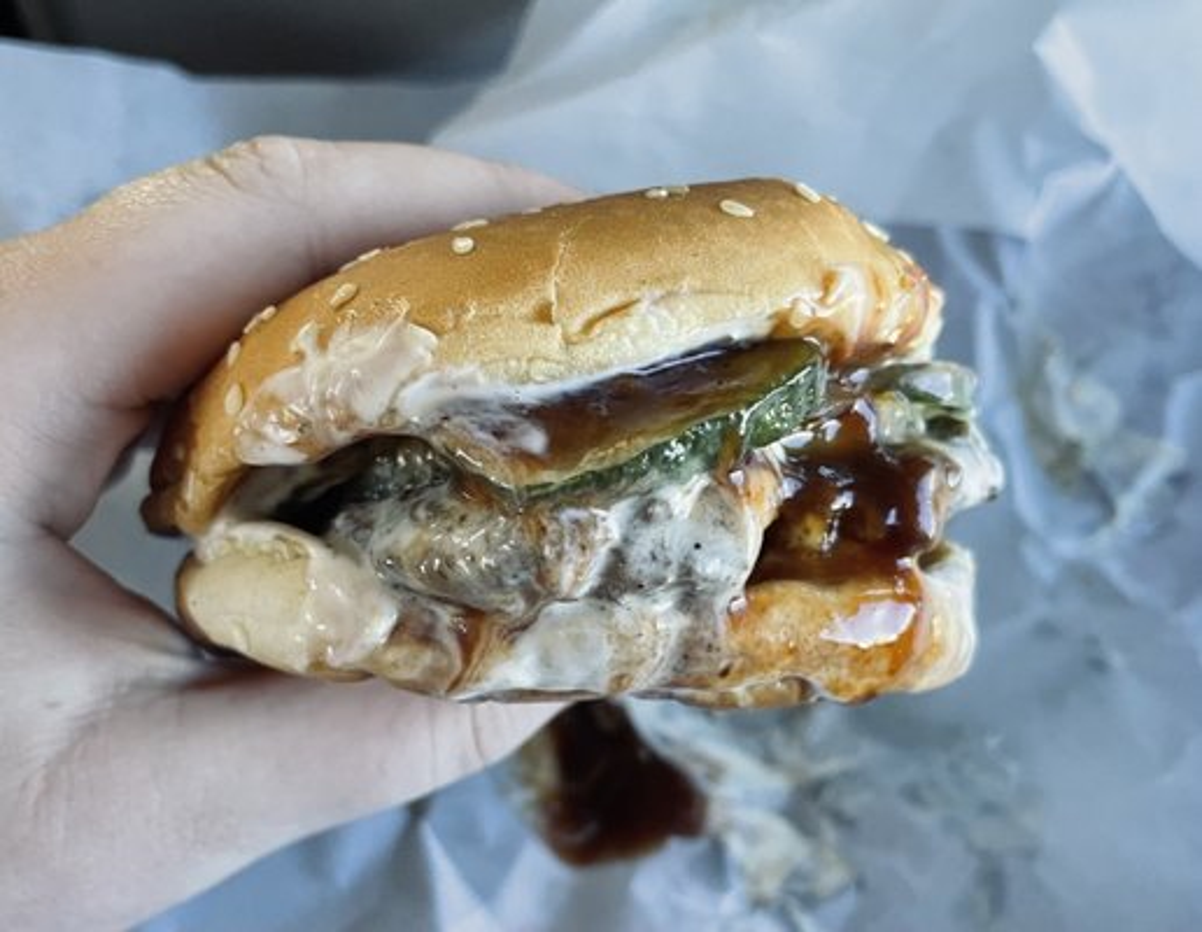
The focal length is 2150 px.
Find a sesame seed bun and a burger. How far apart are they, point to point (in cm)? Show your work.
Sesame seed bun: pixel (550, 341), depth ≈ 24.4 cm
Burger: pixel (592, 460), depth ≈ 25.2 cm
Gap across the image ≈ 1.4 cm
Depth gap = 25.2 - 24.4 = 0.8 cm
Distance = sqrt(gap across the image^2 + depth gap^2) = sqrt(1.4^2 + 0.8^2) = 1.6 cm
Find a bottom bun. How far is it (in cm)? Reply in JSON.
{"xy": [583, 641], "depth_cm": 26.8}
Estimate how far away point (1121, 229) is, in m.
0.386
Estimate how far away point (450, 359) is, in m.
0.246
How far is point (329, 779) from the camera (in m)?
0.315
